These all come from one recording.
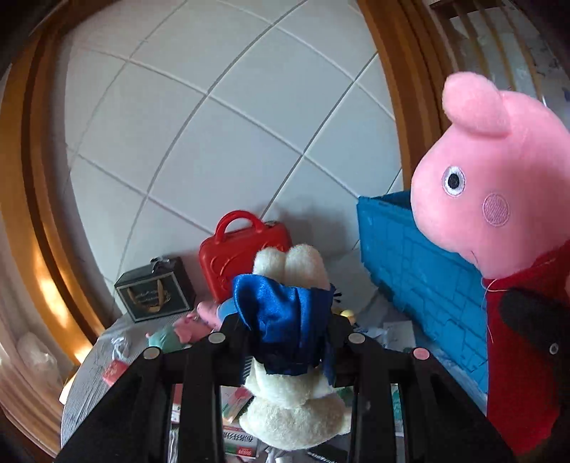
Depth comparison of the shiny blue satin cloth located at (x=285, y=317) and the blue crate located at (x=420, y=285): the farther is the blue crate.
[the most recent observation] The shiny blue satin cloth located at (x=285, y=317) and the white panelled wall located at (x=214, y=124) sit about 0.743 m from each other.
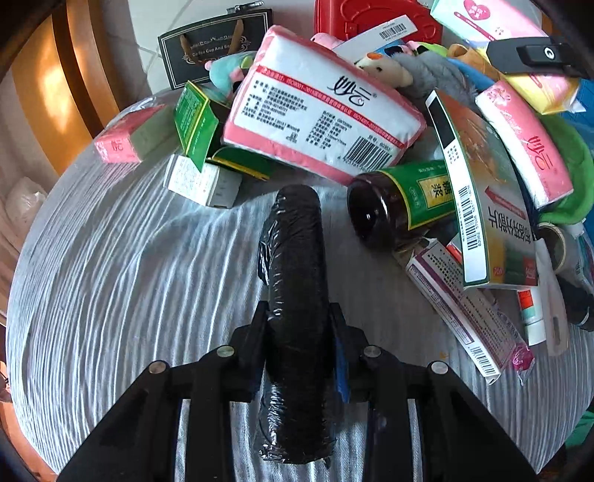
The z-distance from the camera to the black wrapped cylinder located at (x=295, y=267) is 0.107 m.
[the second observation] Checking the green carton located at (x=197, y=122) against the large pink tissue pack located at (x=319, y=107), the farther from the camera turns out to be the green carton.
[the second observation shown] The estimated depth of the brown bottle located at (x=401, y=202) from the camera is 0.111 m.
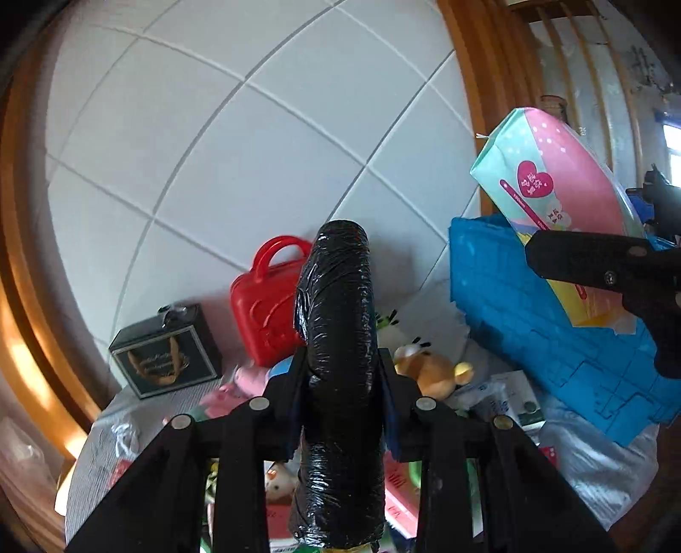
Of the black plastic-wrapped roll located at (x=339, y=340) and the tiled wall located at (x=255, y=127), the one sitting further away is the tiled wall.
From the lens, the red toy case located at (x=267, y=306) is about 0.518 m away.
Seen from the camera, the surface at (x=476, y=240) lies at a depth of 0.432 m.
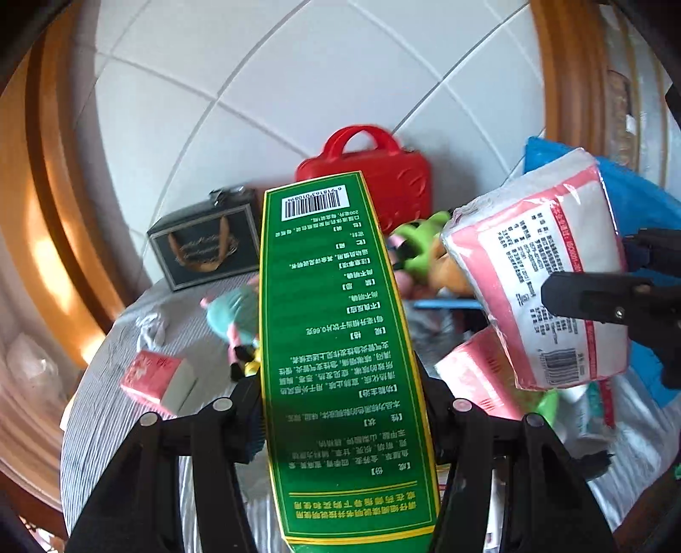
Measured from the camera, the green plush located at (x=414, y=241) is 0.408 m away.
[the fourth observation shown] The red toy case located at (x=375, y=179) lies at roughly 0.476 m from the camera.
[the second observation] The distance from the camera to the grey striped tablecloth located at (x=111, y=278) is 0.143 m.
